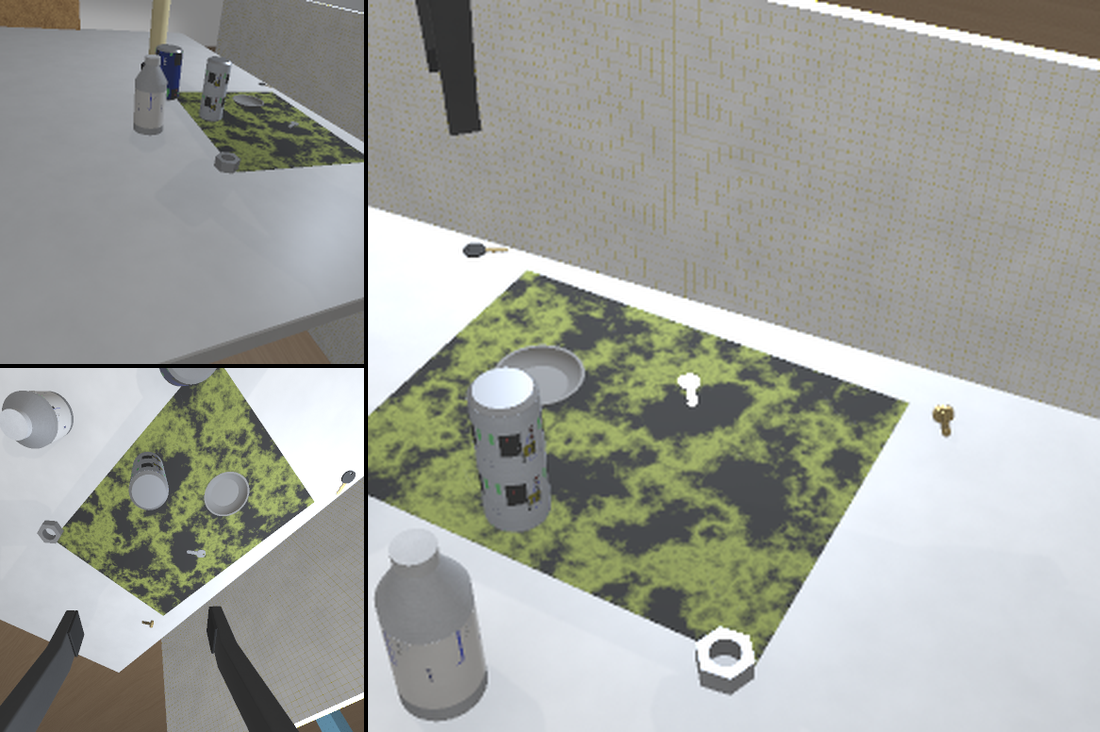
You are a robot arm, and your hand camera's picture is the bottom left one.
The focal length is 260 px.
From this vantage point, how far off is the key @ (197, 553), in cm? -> 55.6 cm
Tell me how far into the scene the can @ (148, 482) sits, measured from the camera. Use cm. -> 33.8 cm
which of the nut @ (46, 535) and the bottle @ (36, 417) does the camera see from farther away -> The nut
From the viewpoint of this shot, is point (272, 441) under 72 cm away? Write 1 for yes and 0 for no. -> 1
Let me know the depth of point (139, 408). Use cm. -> 41.4 cm
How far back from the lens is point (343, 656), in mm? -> 541 mm
